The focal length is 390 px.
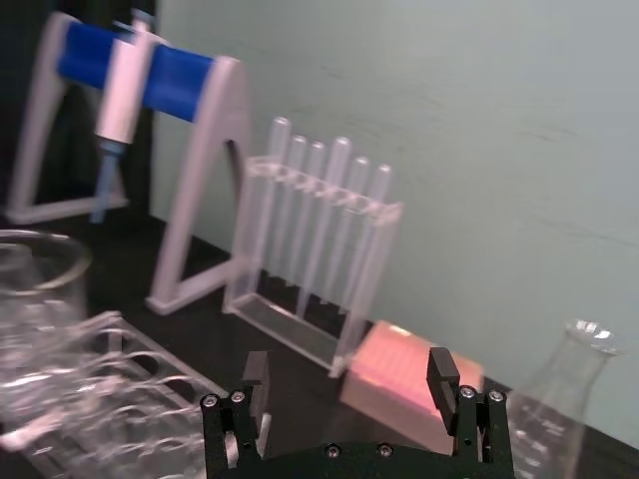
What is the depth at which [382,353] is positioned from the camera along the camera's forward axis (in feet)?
1.272

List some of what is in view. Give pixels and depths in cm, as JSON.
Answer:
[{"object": "pink box", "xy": [394, 375], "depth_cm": 36.2}]

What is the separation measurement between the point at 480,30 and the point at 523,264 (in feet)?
1.319

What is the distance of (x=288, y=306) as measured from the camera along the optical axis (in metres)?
0.512

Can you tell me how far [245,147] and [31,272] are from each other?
24.3cm

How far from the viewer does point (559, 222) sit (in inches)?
25.62

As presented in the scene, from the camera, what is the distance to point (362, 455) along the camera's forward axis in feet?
0.343

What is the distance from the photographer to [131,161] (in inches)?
37.85

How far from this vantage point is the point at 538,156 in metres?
0.637

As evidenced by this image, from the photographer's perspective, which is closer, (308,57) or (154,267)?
(154,267)

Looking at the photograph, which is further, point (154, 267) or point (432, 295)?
point (432, 295)

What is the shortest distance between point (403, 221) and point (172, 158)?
1.952 ft

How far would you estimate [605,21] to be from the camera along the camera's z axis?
557mm

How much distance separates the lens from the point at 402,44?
68.9 centimetres

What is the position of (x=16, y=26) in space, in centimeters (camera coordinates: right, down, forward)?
(-56.1, -39.8, 72.5)

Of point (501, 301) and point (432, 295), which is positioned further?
point (432, 295)

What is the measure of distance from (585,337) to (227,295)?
359mm

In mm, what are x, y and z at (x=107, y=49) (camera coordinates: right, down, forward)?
(-254, -230, 469)
